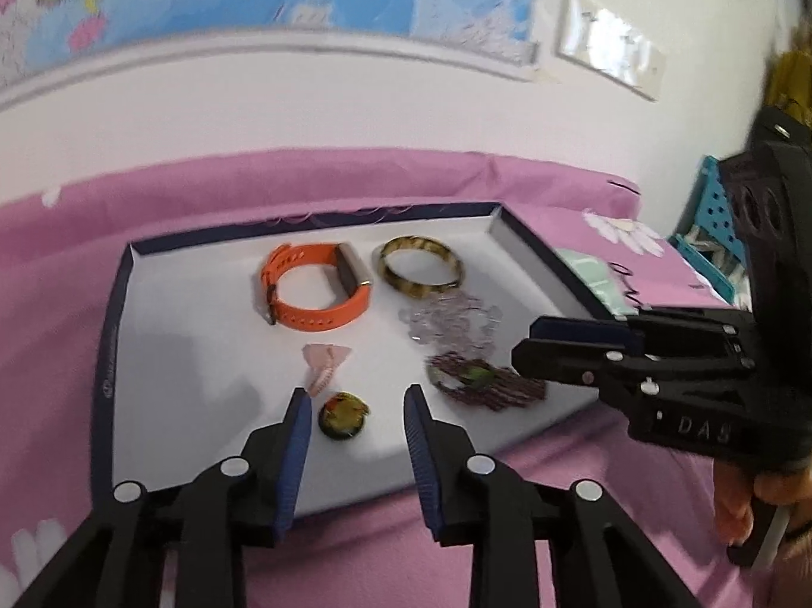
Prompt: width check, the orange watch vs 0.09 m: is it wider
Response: No

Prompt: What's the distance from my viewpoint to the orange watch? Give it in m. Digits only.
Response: 0.214

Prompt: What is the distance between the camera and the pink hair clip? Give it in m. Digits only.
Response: 0.190

